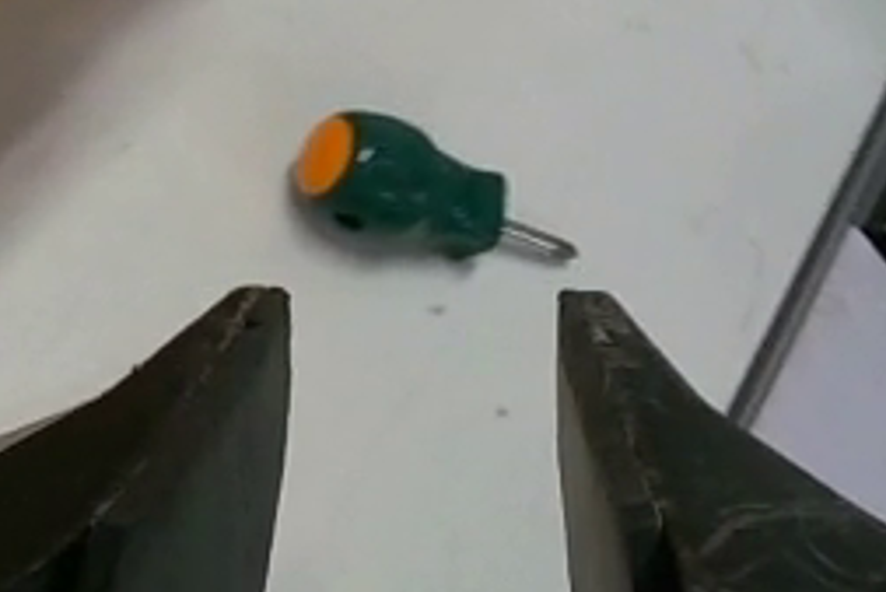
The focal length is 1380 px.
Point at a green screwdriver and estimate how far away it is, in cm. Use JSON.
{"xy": [397, 187], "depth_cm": 36.7}
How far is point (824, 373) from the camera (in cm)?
47.7
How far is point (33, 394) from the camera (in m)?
0.323
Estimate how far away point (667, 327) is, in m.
0.444
